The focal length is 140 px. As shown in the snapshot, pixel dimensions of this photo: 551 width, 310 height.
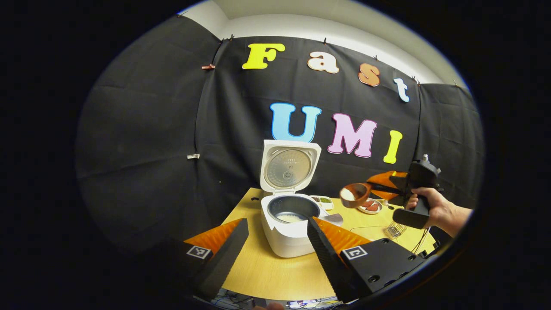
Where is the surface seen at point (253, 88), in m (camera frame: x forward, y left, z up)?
(0.790, 0.149, 0.517)

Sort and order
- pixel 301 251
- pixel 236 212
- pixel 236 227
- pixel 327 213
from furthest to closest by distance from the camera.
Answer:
pixel 236 212 → pixel 327 213 → pixel 301 251 → pixel 236 227

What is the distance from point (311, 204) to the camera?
20.97 inches

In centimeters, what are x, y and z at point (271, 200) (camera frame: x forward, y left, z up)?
(52.4, 2.0, -19.2)

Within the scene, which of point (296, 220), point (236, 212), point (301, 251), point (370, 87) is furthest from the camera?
point (370, 87)

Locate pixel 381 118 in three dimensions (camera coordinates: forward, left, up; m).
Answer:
(0.772, -0.789, 0.335)

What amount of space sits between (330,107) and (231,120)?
658mm

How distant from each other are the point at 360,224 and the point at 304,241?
453 millimetres

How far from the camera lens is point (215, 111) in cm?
82.3

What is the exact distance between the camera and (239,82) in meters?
0.786

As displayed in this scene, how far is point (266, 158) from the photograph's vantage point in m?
0.494

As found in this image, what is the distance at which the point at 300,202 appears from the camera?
1.864ft

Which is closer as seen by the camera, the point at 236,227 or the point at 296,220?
the point at 236,227

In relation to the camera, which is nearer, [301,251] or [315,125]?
[301,251]

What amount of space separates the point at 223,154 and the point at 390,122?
129.8 cm

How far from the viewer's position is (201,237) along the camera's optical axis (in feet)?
0.291

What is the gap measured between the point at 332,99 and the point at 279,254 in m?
0.985

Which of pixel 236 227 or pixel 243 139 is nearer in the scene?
pixel 236 227

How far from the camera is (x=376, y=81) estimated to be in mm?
694

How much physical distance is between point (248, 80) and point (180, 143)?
24.96 inches

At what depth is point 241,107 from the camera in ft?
2.721

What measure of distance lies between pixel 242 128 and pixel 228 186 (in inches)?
19.39

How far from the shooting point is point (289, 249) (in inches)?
12.90
